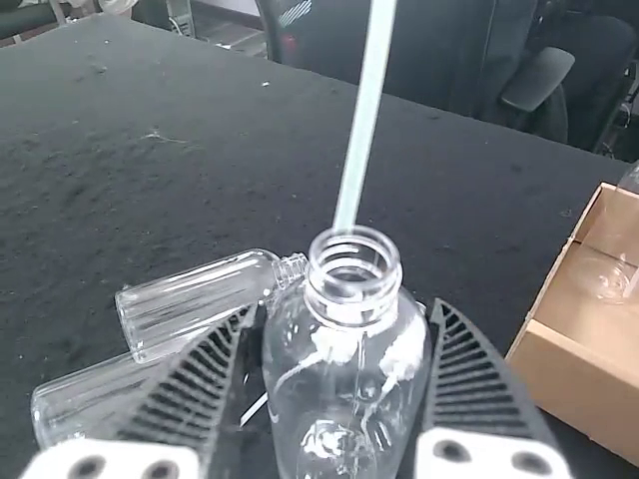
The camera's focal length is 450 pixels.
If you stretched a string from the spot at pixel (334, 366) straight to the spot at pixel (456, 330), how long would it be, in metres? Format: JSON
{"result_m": 0.031}

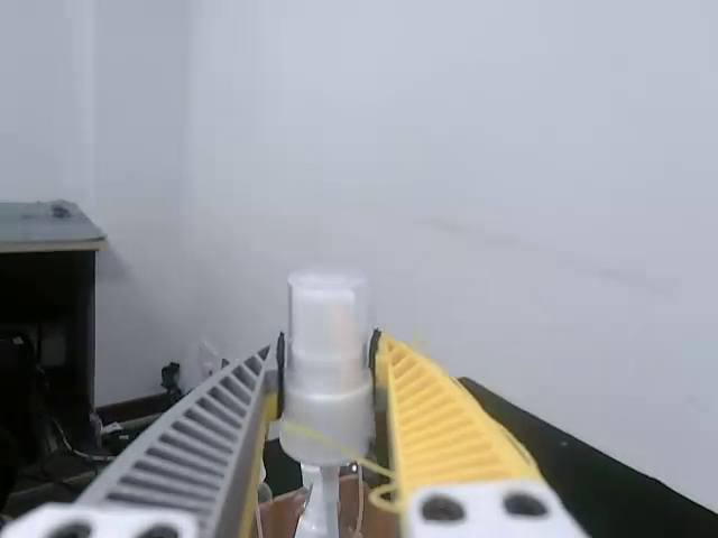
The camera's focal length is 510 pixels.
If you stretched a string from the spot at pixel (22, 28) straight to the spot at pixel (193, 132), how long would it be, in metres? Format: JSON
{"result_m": 0.616}

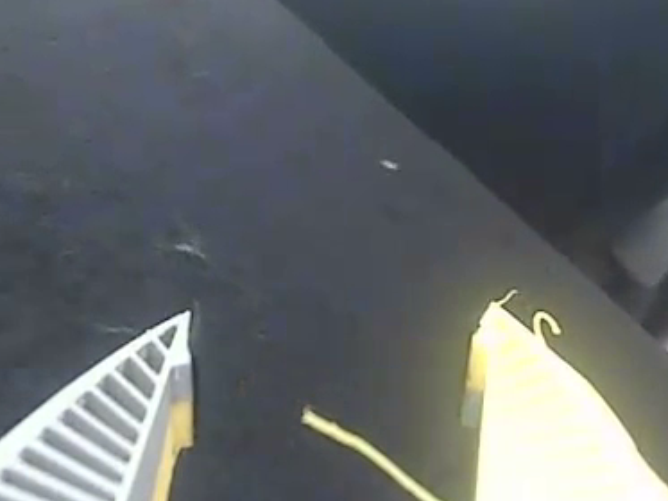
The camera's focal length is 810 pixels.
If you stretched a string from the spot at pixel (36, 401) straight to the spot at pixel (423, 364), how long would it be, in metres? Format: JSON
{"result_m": 0.160}

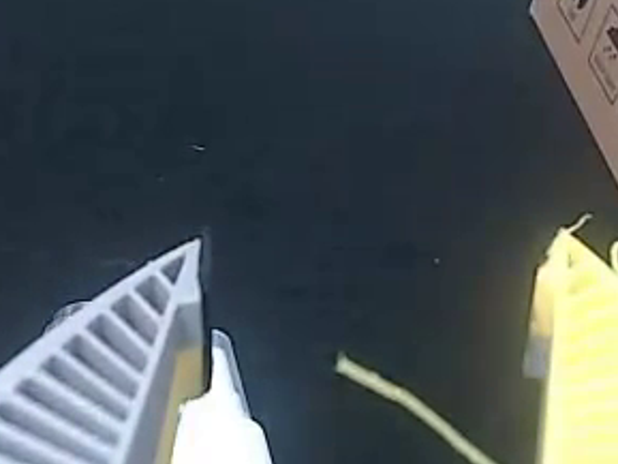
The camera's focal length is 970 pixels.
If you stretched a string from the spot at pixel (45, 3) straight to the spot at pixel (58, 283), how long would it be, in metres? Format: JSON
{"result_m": 0.121}

